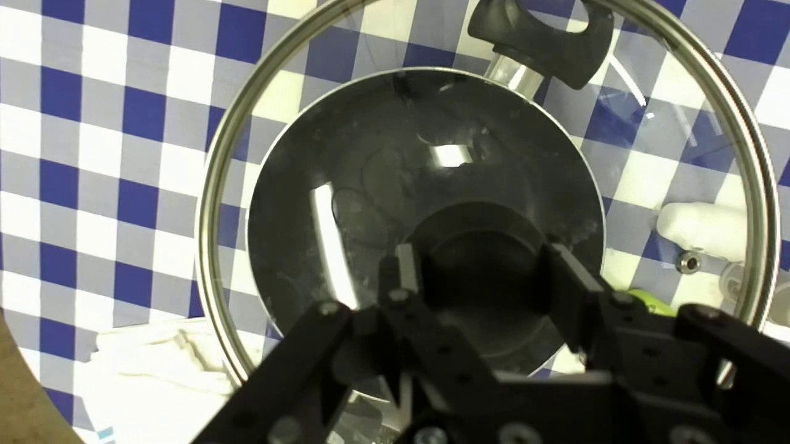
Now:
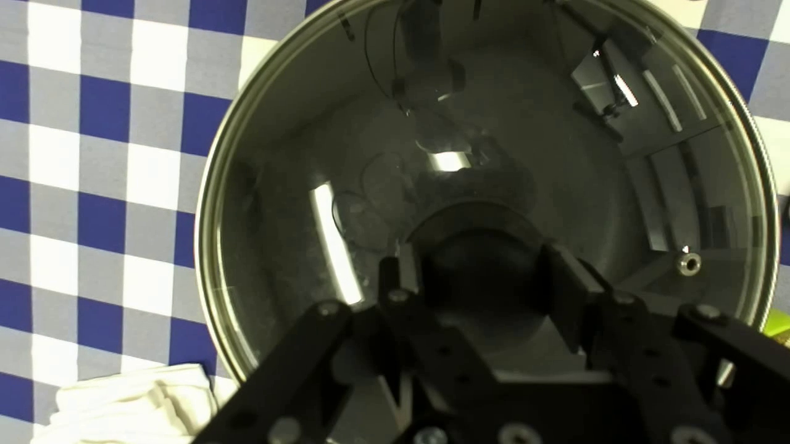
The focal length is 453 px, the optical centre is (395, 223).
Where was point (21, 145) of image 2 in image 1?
[73, 139]
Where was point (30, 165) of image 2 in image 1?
[79, 155]
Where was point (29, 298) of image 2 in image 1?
[75, 261]
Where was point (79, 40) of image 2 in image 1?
[125, 58]
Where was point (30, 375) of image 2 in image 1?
[73, 322]
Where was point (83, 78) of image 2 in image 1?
[127, 88]
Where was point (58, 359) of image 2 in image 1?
[97, 310]
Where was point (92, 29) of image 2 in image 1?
[136, 50]
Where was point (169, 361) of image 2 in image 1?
[189, 314]
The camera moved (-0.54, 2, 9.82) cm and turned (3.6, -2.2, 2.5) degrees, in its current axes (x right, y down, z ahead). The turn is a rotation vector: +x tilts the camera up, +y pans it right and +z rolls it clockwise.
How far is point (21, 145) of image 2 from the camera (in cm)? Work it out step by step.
In image 1: (73, 139)
Lens distortion: small
Corrected for the turn = (73, 139) rotated by (-3.6, 2.2, -2.5) degrees = (98, 183)
Parallax in x = 98 - 21 = 77 px
Pixels from centre = 98 - 395 = -297 px
Depth = (focal length * move right - pixels from centre * move ahead) / parallax = (453 * (-0.54) - (-297) * 9.82) / 77 = (-244.62 - (-2916.54)) / 77 = 2671.92 / 77 = 34.7 cm
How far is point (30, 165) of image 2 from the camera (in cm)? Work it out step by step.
In image 1: (79, 155)
Lens distortion: small
Corrected for the turn = (79, 155) rotated by (-3.6, 2.2, -2.5) degrees = (104, 198)
Parallax in x = 104 - 30 = 74 px
Pixels from centre = 104 - 395 = -291 px
Depth = (focal length * move right - pixels from centre * move ahead) / parallax = (453 * (-0.54) - (-291) * 9.82) / 74 = (-244.62 - (-2857.62)) / 74 = 2613 / 74 = 35.3 cm
